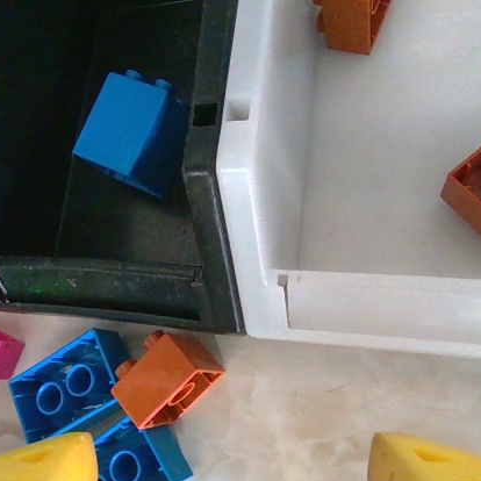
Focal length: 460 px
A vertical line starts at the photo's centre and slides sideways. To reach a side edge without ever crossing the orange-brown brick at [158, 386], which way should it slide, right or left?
right
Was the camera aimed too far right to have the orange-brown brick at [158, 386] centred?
yes
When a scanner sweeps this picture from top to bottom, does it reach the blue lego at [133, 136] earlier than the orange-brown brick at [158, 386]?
yes
